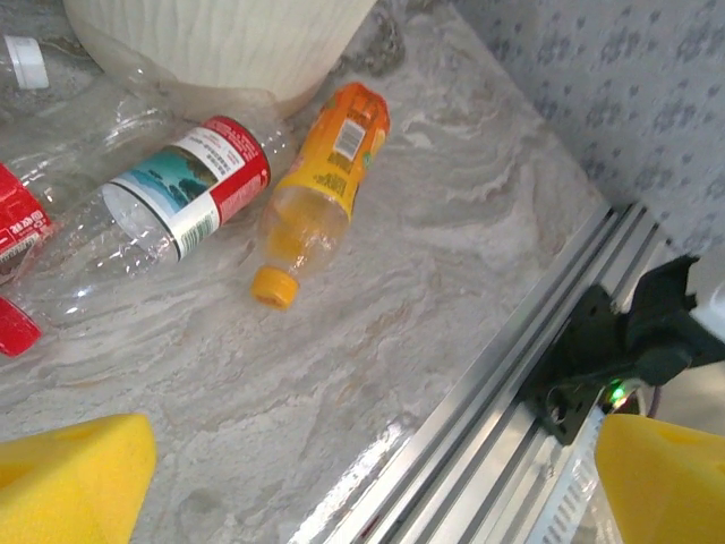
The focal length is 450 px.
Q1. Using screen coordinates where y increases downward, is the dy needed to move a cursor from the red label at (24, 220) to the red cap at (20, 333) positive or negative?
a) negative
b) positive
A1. b) positive

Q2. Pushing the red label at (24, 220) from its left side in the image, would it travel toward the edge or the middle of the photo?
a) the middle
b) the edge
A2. a) the middle

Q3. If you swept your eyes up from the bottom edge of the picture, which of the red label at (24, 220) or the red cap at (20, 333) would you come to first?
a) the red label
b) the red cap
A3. b) the red cap

